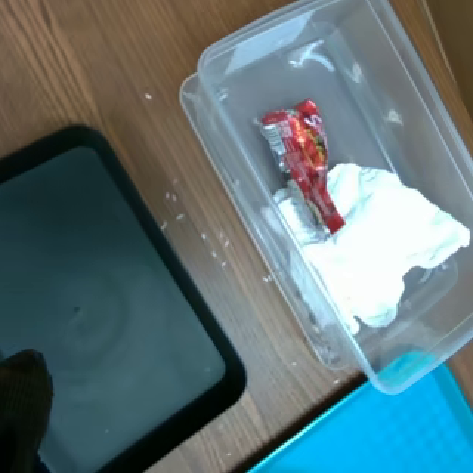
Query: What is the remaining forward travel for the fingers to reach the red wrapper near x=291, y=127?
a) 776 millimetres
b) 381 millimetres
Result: b
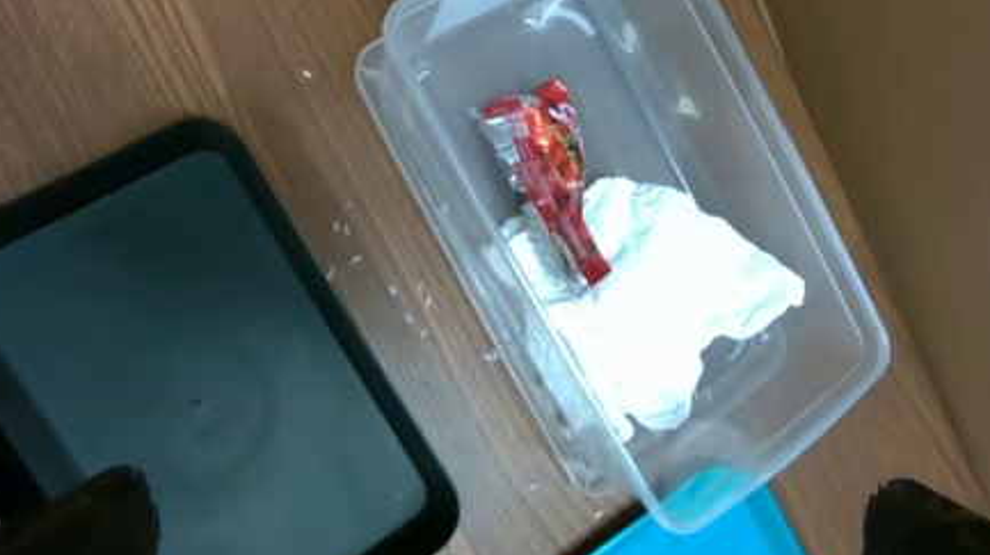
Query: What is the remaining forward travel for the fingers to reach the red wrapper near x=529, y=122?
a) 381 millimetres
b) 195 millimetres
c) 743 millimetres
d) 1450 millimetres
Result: a
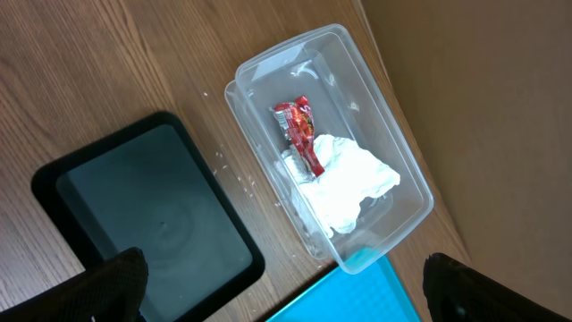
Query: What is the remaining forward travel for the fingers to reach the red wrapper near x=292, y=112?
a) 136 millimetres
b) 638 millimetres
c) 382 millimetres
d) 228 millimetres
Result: c
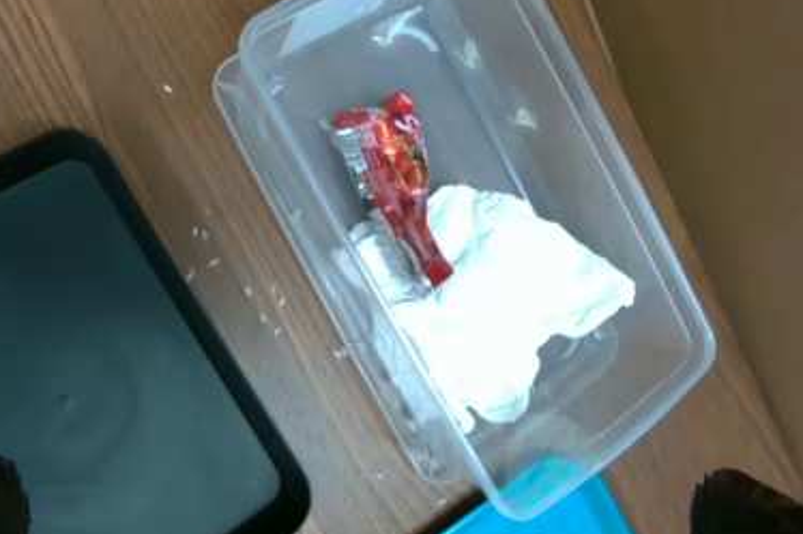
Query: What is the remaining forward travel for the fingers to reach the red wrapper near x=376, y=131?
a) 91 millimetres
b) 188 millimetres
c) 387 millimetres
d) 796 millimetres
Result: c
